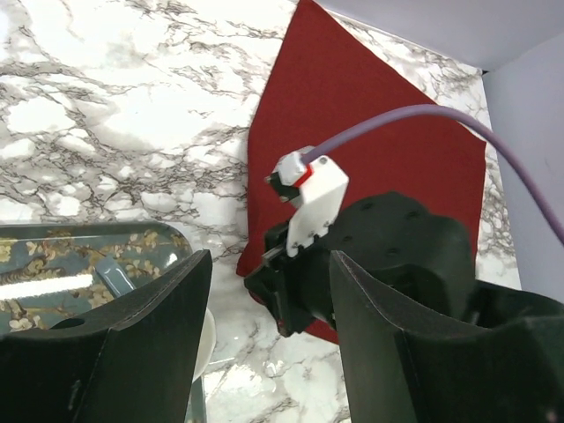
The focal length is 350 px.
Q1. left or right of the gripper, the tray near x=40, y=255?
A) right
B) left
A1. B

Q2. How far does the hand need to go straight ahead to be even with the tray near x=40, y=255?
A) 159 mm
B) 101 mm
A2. B

